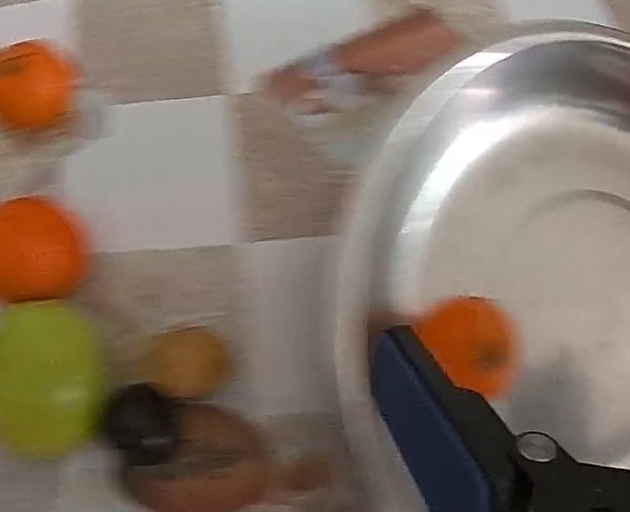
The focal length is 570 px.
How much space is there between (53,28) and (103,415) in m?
0.168

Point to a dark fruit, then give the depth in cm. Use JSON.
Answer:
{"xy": [146, 422], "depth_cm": 16.1}

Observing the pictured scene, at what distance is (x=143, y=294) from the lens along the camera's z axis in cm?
19.3

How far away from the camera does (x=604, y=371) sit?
20.3 centimetres

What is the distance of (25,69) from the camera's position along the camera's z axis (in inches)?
7.06

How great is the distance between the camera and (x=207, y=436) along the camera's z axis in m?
0.183

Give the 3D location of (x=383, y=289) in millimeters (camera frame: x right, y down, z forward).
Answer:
(23, 11, 189)

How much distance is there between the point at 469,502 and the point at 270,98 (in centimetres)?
17.4

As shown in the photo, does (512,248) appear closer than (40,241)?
No

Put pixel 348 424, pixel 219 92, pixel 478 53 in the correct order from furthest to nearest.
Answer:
1. pixel 219 92
2. pixel 478 53
3. pixel 348 424

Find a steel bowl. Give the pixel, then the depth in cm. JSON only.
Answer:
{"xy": [575, 214], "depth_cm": 21.8}

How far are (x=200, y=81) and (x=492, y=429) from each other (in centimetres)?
17.7

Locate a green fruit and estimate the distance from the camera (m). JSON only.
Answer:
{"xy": [44, 390], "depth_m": 0.146}

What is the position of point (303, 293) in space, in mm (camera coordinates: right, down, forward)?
(-4, 13, 199)

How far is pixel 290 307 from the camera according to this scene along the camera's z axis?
0.648 ft

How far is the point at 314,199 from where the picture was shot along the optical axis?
0.209 m

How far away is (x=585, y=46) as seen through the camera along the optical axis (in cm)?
20.5

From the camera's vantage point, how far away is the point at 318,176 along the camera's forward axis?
0.211 metres

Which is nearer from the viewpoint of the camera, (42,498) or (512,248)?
(42,498)

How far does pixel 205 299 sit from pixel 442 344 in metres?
0.082

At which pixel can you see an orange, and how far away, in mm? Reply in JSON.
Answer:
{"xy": [469, 344], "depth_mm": 168}
